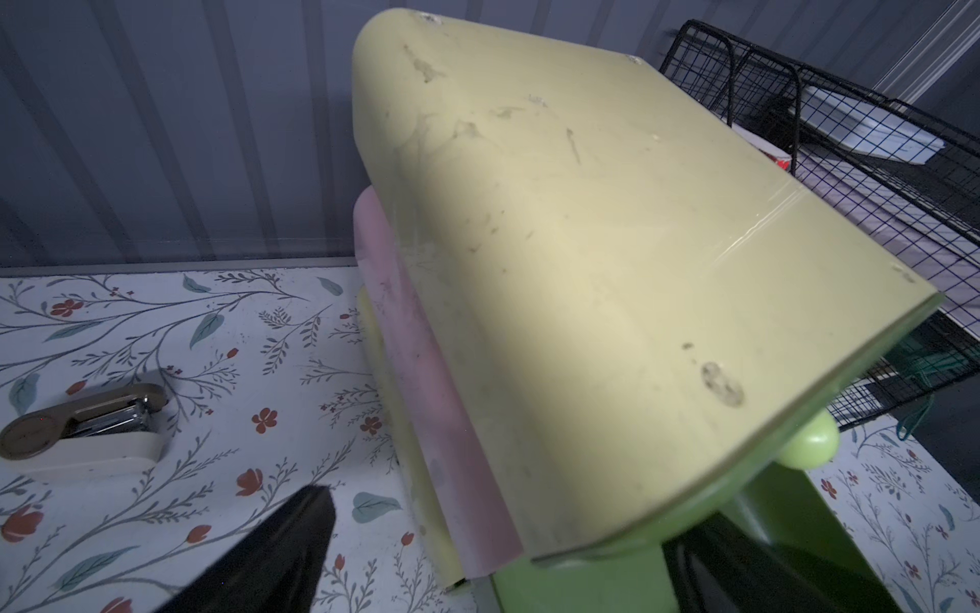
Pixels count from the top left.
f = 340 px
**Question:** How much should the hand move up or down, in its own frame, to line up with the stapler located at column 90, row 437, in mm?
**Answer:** 66 down

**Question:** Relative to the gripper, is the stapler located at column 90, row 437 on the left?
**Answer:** yes

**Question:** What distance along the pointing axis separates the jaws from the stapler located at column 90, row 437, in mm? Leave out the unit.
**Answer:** 83

